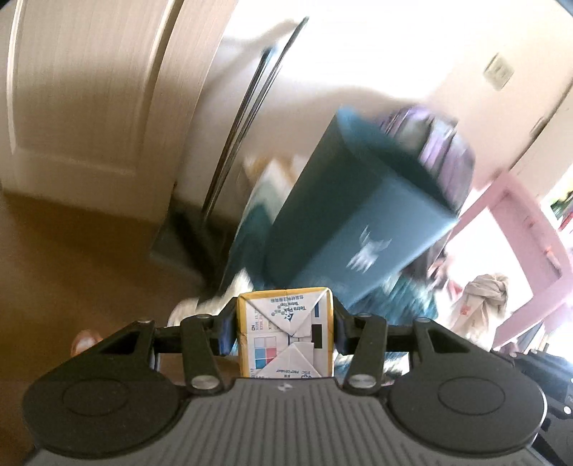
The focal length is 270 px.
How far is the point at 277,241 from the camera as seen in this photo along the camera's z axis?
0.46 meters

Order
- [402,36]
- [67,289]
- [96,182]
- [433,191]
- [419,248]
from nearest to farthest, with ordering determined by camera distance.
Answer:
[419,248], [433,191], [402,36], [67,289], [96,182]

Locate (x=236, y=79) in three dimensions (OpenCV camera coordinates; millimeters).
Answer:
(-127, -437, 635)

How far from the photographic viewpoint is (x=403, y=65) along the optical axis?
551 millimetres

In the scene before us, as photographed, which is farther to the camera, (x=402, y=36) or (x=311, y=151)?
(x=311, y=151)

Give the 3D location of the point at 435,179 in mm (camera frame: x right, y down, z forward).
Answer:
(282, -111, 432)

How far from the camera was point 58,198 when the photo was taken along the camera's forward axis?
28.13 inches

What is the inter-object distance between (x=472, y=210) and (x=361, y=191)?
0.74m

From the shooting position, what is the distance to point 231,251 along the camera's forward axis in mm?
573

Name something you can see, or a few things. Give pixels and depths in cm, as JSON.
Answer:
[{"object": "yellow drink carton", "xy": [285, 337], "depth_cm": 11.5}]

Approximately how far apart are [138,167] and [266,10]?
57.6 cm

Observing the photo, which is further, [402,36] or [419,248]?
[402,36]

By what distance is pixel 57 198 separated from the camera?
714 mm

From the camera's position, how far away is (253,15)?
1.652ft

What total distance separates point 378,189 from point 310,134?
0.51m

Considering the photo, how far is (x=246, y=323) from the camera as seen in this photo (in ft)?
0.38

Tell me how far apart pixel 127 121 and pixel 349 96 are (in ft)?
2.00

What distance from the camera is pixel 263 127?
734 millimetres
